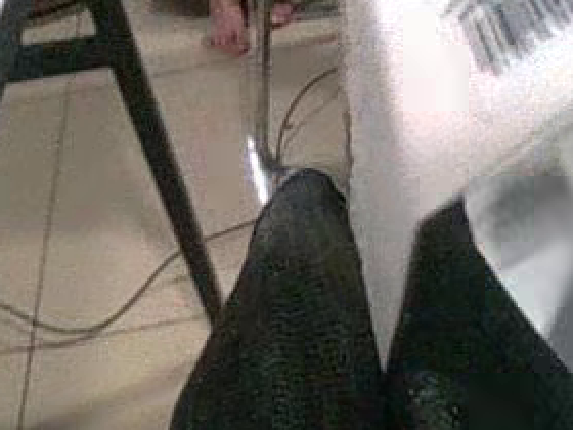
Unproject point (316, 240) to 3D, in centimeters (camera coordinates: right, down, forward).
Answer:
(0.2, 0.2, 7.3)

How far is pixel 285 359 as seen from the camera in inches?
2.50

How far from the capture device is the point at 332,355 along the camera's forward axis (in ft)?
0.209

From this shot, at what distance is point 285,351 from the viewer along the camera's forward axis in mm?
64

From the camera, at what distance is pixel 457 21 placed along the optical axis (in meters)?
0.073

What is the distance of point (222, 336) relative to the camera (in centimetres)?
6.9

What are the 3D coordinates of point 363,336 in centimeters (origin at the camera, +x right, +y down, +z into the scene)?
(0.6, 0.9, 6.6)

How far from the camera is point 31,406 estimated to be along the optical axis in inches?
40.09

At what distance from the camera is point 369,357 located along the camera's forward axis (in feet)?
0.214

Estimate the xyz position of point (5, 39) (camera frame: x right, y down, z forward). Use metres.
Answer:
(-0.111, -0.069, 0.323)

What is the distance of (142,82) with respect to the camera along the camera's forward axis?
0.742 m

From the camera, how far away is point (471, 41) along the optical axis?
0.232 feet
